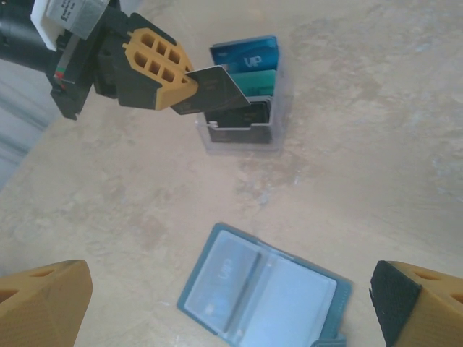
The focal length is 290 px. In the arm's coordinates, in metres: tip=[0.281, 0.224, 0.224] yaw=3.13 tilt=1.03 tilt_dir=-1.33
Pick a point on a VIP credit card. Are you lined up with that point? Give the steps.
VIP credit card: pixel (256, 53)
Where the gripper would land if lowered straight down: (319, 310)
Offset right in the image: about -0.025 m
Offset up in the image: about 0.279 m
Image right, in the arm's axes = (cos(yaw), sin(yaw)) = (cos(3.13), sin(3.13)) = (-1.000, 0.012)
Image up, in the arm's axes = (-sin(yaw), cos(yaw)) = (-0.012, -1.000)
Move = offset right * image right + offset up * image up = -0.025 * (-1.000, 0.012) + 0.279 * (-0.012, -1.000) = (0.022, -0.279) m
Goal = tip + move = (0.281, 0.224) + (0.022, -0.279) = (0.303, -0.055) m
Length of the move = sqrt(0.022^2 + (-0.279)^2) = 0.280 m
Lined up (within 0.02 m)? 0.280 >= 0.02, so no
